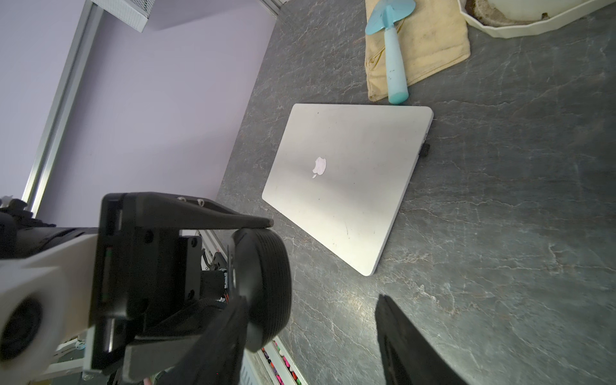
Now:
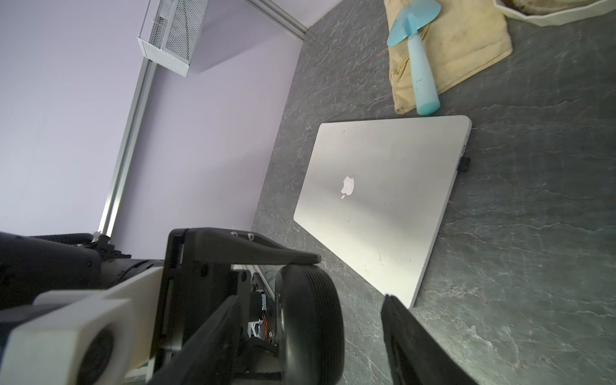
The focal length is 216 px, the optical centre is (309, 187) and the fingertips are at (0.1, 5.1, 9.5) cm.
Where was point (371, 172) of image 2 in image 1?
[342, 153]
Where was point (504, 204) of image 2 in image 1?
[453, 184]
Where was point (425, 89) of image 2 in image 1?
[397, 79]
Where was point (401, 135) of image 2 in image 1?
[372, 120]
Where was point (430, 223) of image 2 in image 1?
[392, 200]
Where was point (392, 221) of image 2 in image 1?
[360, 198]
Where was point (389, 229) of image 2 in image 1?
[357, 206]
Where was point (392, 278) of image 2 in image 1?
[358, 249]
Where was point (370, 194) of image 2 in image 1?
[340, 174]
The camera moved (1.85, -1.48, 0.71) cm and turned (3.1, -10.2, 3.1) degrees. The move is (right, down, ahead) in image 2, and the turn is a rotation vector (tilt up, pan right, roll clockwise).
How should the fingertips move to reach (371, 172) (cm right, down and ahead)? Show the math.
In image 1: (342, 153)
Lens distortion: small, but non-square pixels can throw off triangulation
Depth: about 32.5 cm
Right of the camera: about 9.3 cm
Down from the camera: about -2.1 cm
From the fingertips = (right, down, depth) - fingertips = (9.3, -2.1, 32.5) - (0.1, 5.1, 9.5) = (9.2, -7.2, 23.0) cm
Between the fingers? no
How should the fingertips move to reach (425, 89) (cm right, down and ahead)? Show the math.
In image 1: (397, 79)
Lens distortion: small, but non-square pixels can throw off triangulation
Depth: about 26.0 cm
Right of the camera: about 14.0 cm
Down from the camera: about -11.0 cm
From the fingertips = (right, down, depth) - fingertips = (14.0, -11.0, 26.0) - (0.1, 5.1, 9.5) = (13.9, -16.1, 16.5) cm
Between the fingers? no
